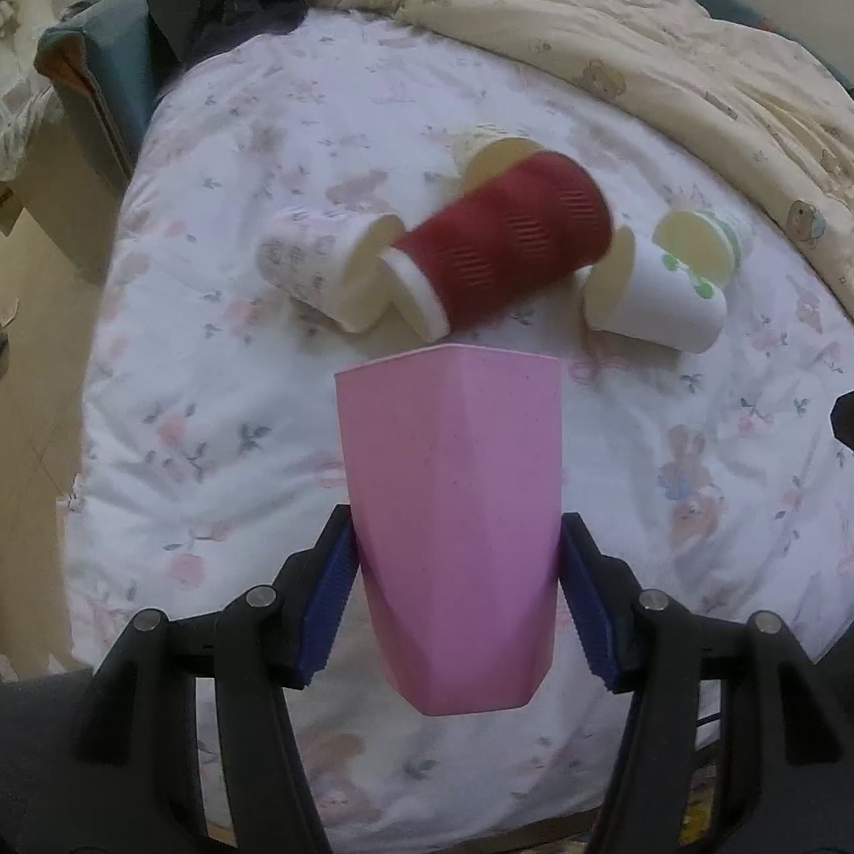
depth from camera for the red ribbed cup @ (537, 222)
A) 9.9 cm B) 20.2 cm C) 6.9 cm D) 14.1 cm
B
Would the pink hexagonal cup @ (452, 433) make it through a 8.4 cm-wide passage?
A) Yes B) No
A
